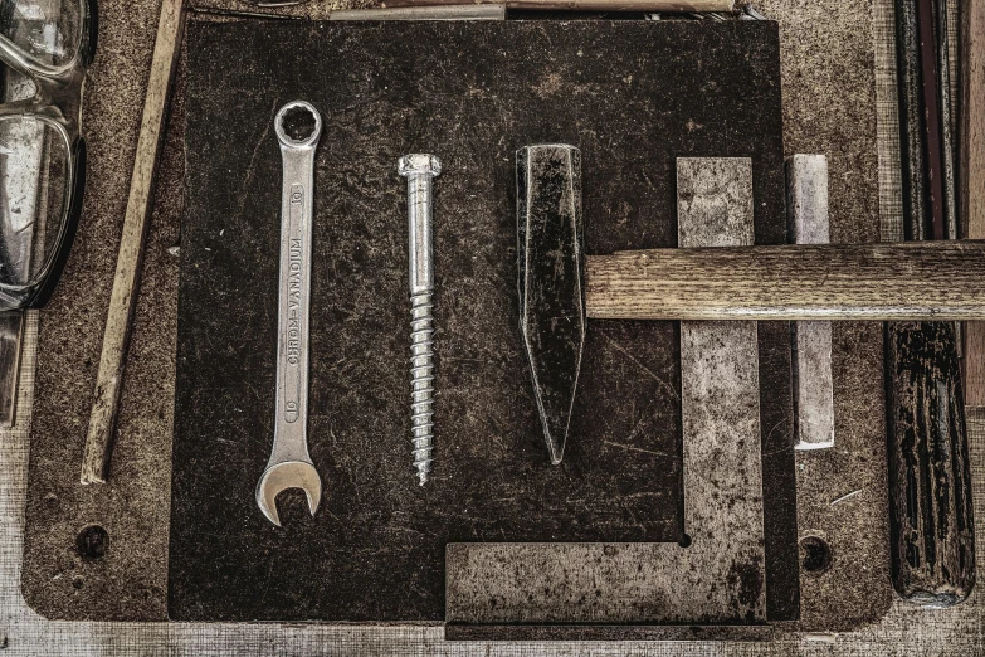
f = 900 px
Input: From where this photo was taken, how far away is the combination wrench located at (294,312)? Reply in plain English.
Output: The image puts the combination wrench located at (294,312) at a depth of 0.303 metres.
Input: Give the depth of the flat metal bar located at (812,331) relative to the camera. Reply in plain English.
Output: The z-distance from the camera to the flat metal bar located at (812,331) is 0.311 metres.
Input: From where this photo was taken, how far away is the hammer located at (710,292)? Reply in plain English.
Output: The hammer located at (710,292) has a depth from the camera of 0.289 metres.
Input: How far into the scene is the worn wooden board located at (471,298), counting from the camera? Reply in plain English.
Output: Measured from the camera, the worn wooden board located at (471,298) is 0.305 metres away.
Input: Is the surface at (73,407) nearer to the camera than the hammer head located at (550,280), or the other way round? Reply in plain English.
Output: Comparing the hammer head located at (550,280) and the surface at (73,407), the smaller distance from the camera belongs to the hammer head located at (550,280).
